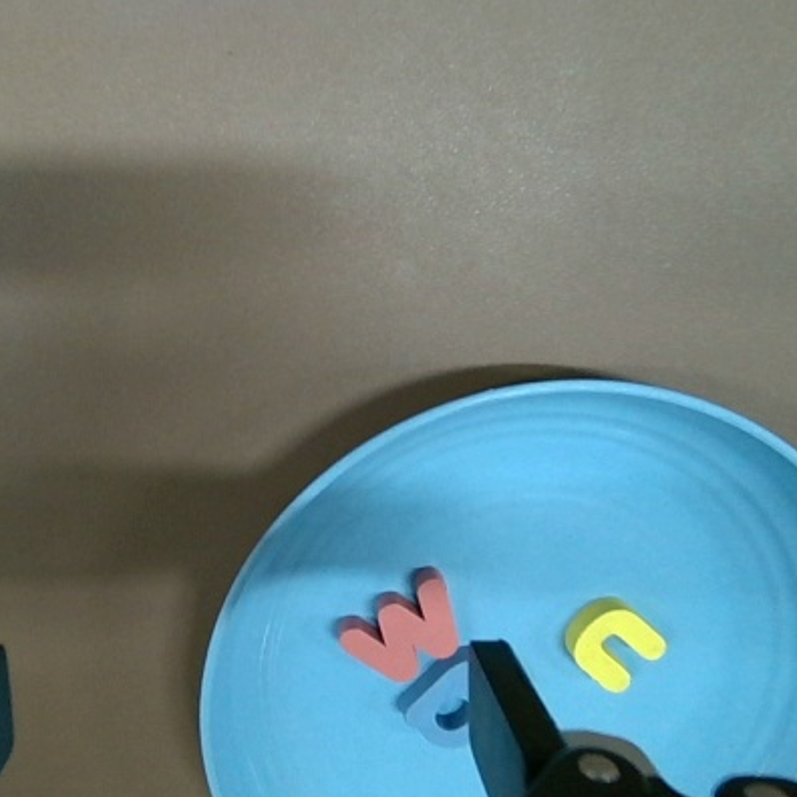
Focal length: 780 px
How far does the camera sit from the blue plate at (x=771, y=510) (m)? 0.216 m
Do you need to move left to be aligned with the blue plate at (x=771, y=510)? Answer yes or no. no
